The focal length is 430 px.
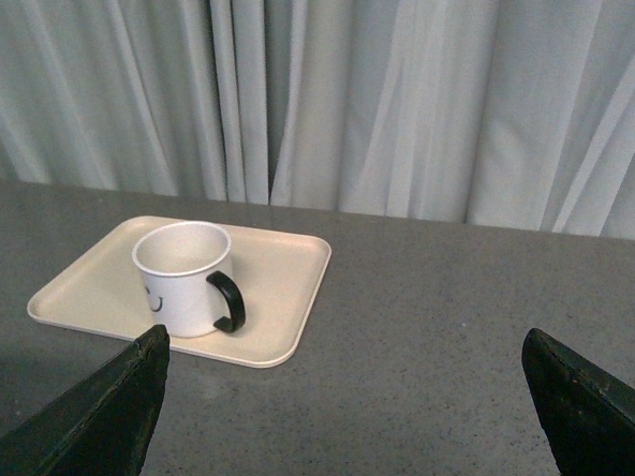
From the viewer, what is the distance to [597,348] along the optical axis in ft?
1.371

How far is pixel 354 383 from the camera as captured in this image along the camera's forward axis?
384 millimetres

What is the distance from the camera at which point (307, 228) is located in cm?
62.7

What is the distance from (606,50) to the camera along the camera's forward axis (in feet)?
1.521

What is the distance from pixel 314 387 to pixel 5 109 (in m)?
0.700

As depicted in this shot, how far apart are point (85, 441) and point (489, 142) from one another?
57.4 centimetres

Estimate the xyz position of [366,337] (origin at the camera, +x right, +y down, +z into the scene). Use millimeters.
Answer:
(49, 101, 433)

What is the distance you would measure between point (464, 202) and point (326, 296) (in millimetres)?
279

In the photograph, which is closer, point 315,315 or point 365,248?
point 315,315

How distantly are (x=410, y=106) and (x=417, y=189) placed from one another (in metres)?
0.129

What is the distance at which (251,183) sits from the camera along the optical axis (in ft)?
2.220

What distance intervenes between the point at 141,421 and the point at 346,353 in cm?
34.5

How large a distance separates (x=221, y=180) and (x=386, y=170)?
0.268m

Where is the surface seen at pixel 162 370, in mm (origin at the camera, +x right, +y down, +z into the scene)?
(-35, 30, 95)

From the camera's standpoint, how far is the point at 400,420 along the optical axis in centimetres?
35.1

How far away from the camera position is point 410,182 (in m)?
0.611

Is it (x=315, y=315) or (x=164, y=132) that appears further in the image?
(x=164, y=132)

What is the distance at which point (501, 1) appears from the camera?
0.478m

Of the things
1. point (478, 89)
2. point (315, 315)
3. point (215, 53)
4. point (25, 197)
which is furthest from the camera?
point (25, 197)

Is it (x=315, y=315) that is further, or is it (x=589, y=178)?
(x=589, y=178)

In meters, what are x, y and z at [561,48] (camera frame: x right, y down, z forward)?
(0.264, -0.205, 0.464)

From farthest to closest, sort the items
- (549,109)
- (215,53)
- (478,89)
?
(215,53) → (478,89) → (549,109)

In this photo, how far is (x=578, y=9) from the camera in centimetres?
44.0
